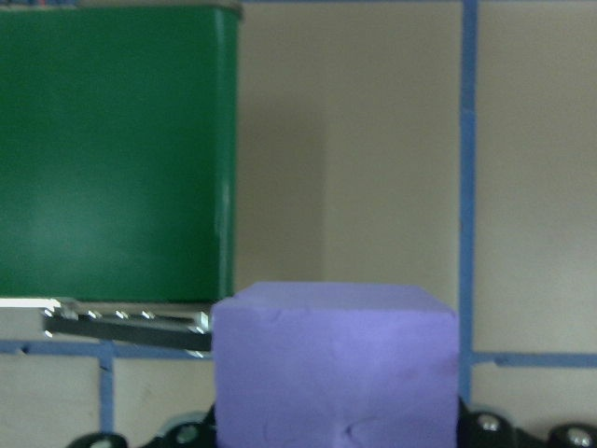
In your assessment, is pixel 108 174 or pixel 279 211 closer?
pixel 108 174

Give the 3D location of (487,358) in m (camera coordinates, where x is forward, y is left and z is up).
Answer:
(0.289, -0.124, -0.091)

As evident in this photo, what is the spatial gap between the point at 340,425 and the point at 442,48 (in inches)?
9.61

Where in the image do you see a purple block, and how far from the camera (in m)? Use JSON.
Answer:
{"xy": [336, 359], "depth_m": 0.107}

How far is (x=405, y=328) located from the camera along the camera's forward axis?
10.7 centimetres

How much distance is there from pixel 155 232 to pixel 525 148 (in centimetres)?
23.3

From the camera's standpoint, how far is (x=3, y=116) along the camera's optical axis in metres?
0.215

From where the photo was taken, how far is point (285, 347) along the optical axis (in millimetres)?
108

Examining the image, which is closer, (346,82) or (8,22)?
(8,22)

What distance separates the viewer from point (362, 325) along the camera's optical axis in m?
0.107

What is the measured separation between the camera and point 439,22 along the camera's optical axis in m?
0.276

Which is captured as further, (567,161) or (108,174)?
(567,161)

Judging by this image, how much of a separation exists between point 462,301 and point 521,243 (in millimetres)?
54

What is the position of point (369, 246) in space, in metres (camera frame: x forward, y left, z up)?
(0.282, -0.044, -0.015)

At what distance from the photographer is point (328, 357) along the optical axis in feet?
0.353

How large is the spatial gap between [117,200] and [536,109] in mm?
259

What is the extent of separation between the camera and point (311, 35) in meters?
0.276

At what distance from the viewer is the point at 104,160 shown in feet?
0.709
